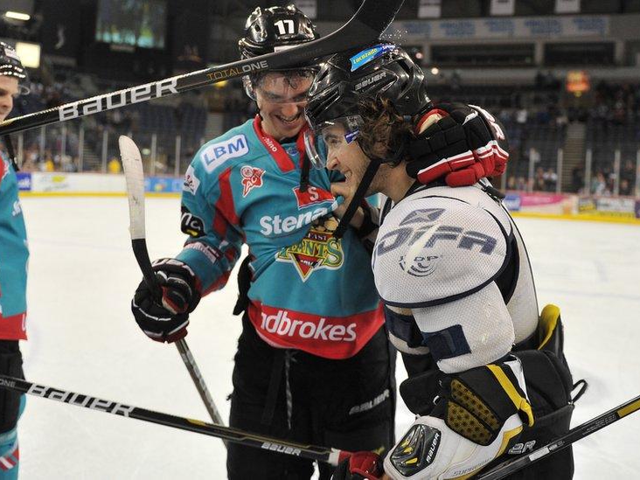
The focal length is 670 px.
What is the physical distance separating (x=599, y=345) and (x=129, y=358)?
269cm

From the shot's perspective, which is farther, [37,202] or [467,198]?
[37,202]

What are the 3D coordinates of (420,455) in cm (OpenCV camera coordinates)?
(14, 31, 97)

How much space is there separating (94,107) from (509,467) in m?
1.03

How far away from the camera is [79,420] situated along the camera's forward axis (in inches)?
106

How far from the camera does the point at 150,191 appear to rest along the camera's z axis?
1452 centimetres

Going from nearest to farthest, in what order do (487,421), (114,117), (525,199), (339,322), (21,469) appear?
(487,421)
(339,322)
(21,469)
(525,199)
(114,117)

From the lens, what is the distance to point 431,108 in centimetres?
118

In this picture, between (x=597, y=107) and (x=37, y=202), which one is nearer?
(x=37, y=202)

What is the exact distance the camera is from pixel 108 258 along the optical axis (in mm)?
6174

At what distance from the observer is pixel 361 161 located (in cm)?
120

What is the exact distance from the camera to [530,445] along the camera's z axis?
1106 millimetres

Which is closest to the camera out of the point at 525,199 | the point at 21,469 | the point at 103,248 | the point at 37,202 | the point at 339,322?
the point at 339,322

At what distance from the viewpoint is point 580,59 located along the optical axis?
21.6m

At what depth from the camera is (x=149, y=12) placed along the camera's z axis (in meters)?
20.4

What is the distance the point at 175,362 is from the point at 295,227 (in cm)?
203

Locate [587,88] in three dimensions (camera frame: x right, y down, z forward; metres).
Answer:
(8.21, -4.64, 20.80)

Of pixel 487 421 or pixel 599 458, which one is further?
pixel 599 458

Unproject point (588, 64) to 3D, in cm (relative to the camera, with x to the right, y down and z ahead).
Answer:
(835, -546, 2109)

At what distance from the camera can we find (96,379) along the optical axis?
123 inches

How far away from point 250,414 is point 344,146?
0.79m

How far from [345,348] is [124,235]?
658cm

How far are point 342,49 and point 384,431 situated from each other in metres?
0.97
